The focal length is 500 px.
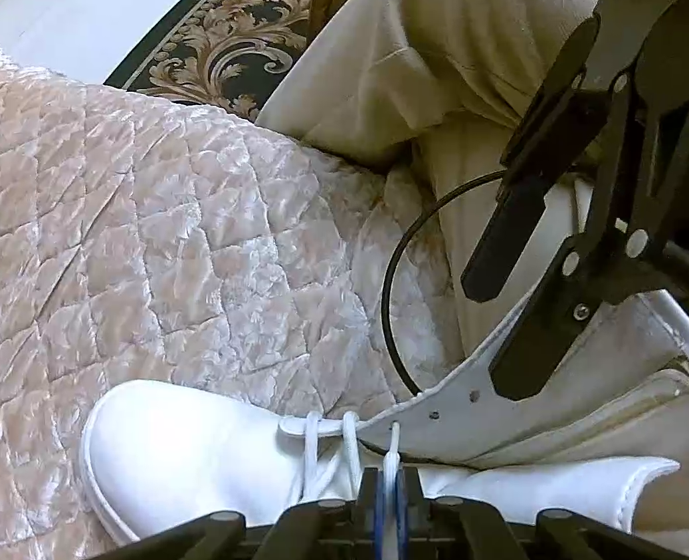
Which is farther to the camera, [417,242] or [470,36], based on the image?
[417,242]

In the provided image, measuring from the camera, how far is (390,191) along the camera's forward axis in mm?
368

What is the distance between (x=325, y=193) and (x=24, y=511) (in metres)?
0.305

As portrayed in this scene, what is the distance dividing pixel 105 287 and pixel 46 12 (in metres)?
1.276

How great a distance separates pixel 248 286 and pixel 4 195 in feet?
0.774

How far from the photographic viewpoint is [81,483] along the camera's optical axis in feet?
0.849

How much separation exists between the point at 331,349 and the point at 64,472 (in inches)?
7.61

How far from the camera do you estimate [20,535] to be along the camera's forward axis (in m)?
0.240

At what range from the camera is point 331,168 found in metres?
0.375

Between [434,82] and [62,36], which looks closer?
[434,82]

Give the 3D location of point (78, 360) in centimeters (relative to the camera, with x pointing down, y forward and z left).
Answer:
(4.6, 28.9, 17.6)

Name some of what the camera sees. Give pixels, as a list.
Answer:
- lace [391, 447]

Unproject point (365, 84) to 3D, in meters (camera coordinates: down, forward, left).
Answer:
(-0.138, 0.329, -0.012)

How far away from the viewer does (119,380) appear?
287mm

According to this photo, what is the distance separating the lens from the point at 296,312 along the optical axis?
31.5 cm

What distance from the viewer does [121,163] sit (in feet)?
1.149

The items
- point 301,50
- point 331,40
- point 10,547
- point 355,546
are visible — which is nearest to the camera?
point 355,546

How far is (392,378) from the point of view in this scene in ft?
1.005
